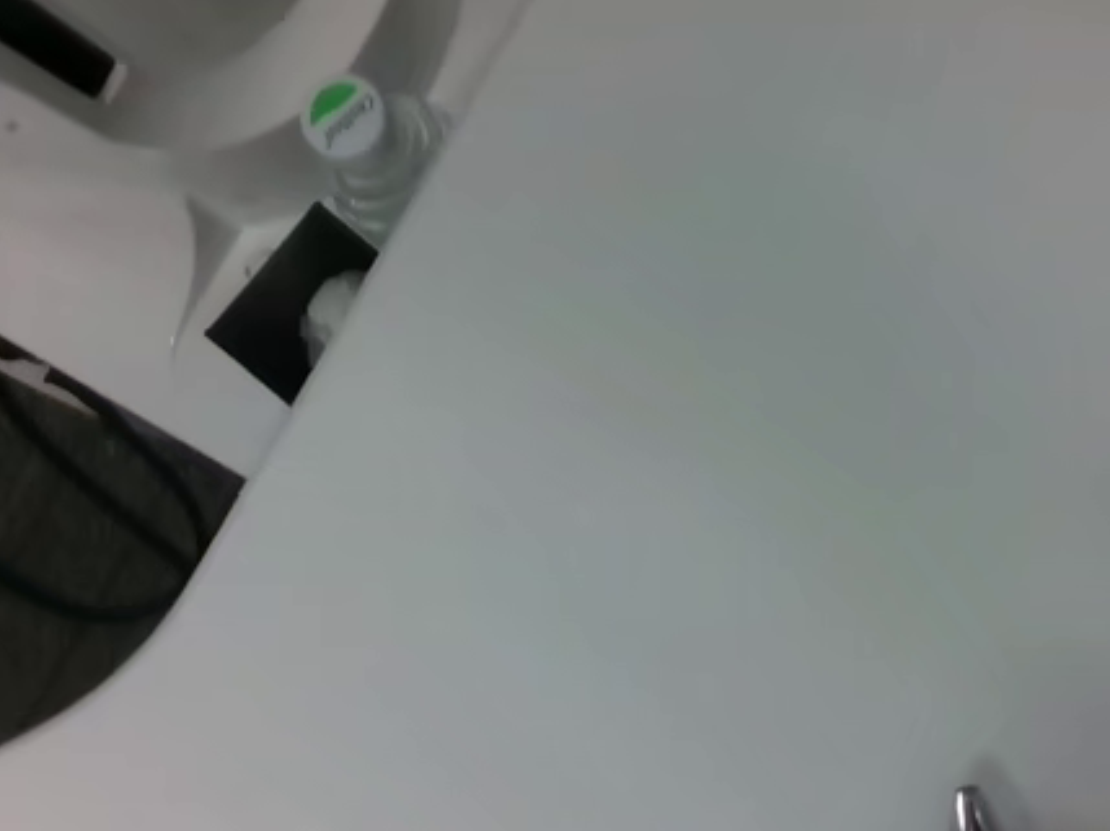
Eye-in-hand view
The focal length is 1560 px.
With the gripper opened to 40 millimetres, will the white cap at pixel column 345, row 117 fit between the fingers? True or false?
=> True
